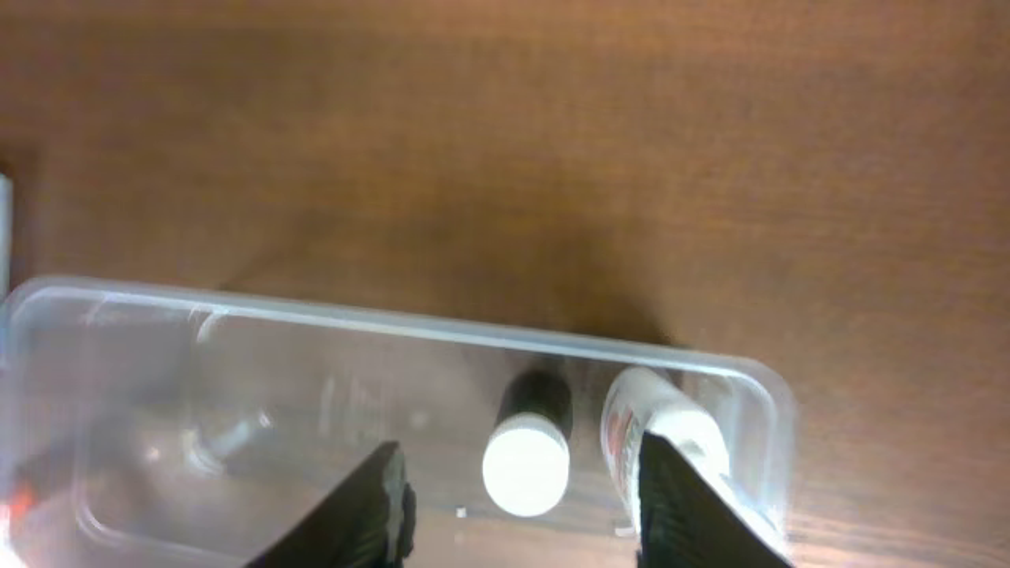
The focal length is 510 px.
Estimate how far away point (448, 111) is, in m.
0.297
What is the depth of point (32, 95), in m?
0.323
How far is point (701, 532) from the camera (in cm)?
6.3
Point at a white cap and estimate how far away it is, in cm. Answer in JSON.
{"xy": [527, 447], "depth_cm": 17.9}
